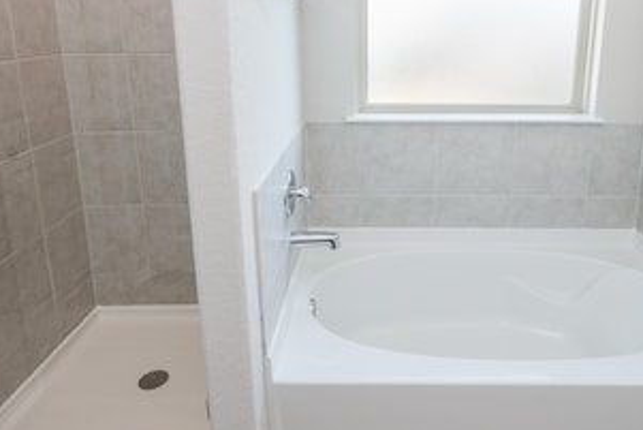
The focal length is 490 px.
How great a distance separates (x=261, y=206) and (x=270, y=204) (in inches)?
4.6

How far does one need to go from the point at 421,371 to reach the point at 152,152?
57.4 inches

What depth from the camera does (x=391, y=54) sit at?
2.04 m

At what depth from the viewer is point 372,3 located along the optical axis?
1968mm

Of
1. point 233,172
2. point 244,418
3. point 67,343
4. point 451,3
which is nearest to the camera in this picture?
point 233,172

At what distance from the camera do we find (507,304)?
2.17m

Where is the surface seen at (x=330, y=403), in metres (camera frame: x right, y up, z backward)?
(0.04, -0.51, -1.52)

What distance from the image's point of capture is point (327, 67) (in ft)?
6.48

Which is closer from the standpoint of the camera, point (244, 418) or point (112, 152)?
point (244, 418)

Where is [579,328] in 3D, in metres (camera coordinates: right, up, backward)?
(1.09, -0.45, -2.05)

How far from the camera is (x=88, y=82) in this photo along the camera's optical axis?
2127 mm

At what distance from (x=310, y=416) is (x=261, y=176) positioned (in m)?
0.70

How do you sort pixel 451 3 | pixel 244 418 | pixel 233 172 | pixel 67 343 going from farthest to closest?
pixel 67 343 > pixel 451 3 > pixel 244 418 > pixel 233 172

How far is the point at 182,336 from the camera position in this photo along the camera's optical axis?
2424 mm

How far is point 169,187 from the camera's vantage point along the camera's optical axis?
228 cm

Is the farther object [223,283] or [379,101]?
[379,101]

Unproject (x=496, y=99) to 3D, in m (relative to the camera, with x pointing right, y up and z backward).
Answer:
(0.79, 0.52, -2.05)

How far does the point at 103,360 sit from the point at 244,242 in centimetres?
143

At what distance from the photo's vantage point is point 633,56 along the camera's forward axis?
1805 millimetres

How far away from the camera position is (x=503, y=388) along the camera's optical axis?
1.44 m

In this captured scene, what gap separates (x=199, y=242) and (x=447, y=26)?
1425 mm

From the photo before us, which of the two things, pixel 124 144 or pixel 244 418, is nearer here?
pixel 244 418

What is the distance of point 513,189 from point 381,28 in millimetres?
905
